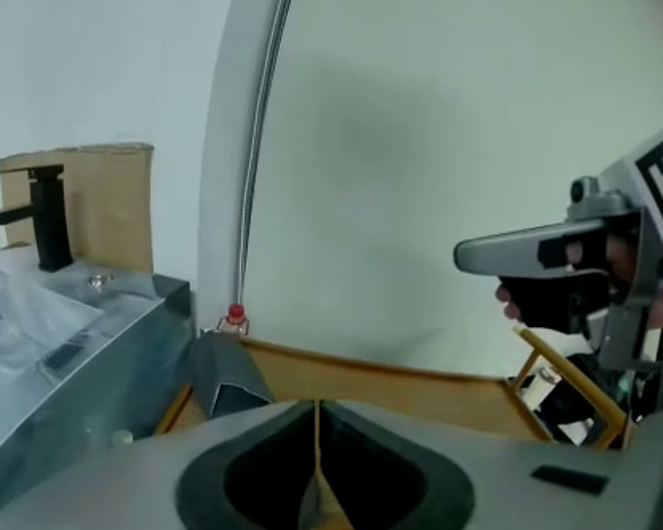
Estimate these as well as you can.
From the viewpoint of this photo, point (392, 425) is 7.6 cm away.
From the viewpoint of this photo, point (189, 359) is 33.1 cm away.
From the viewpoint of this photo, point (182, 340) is 32.7 cm away.
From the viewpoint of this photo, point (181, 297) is 31.3 cm away.
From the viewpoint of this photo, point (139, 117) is 28.0 cm away.
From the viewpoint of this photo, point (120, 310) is 22.6 cm away.
